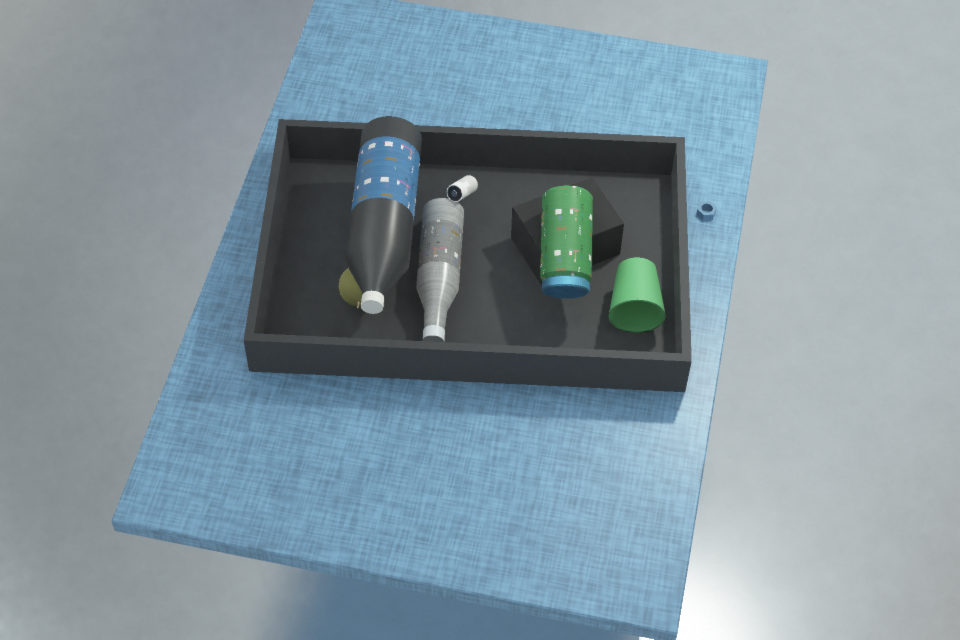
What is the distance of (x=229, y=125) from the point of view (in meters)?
3.406

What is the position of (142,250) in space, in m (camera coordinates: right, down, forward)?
(-0.651, -0.134, 3.215)

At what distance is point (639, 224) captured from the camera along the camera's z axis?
2.450m

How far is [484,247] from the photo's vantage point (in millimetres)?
2422

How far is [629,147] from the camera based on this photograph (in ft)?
8.074

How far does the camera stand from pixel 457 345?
7.326ft

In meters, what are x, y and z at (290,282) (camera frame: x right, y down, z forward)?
(-0.271, -0.054, 2.380)

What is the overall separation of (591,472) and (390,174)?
1.639 feet

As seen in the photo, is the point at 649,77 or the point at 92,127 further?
the point at 92,127

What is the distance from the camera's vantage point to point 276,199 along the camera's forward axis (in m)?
2.394

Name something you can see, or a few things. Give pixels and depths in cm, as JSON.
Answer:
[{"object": "bottle", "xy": [439, 263], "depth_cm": 232.8}]

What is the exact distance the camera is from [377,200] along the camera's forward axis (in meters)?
2.288

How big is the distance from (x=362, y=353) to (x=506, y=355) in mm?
194

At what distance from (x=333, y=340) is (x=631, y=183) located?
1.801 ft

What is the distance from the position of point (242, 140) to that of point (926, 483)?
1495 mm

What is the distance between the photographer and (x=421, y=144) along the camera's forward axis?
247.8 cm

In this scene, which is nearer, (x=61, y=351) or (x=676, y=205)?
(x=676, y=205)

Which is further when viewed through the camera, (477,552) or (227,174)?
(227,174)
